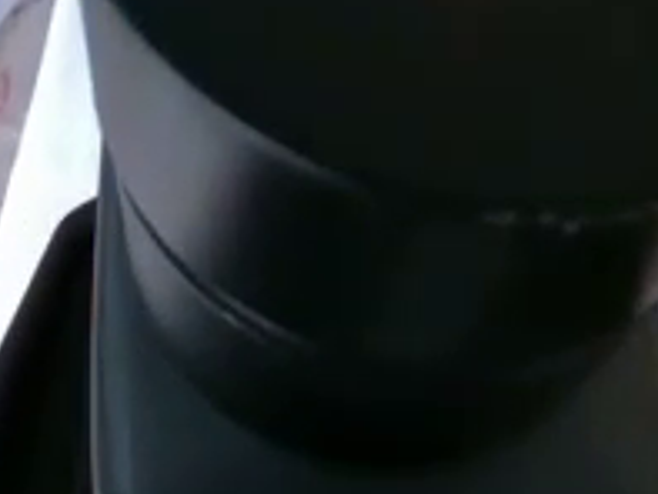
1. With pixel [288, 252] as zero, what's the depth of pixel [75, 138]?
by 0.172 metres
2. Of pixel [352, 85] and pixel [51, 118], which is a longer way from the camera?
That's pixel [51, 118].
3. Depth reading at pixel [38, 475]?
Depth: 0.084 metres.
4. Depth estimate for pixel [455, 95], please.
0.043 metres.
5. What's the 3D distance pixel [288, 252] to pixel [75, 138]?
I'd say 0.180 metres.
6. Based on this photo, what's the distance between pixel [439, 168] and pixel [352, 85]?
The distance is about 0.005 metres.
